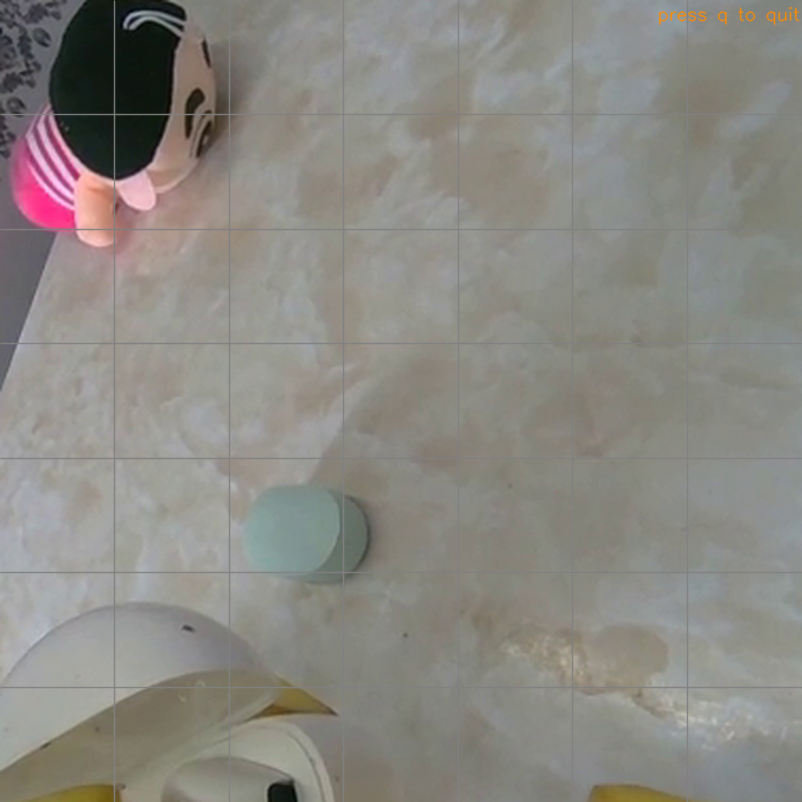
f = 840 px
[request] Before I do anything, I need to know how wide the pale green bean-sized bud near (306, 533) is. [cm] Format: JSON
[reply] {"answer_cm": 4.2}
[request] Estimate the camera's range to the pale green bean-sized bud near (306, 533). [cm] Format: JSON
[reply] {"answer_cm": 35.7}
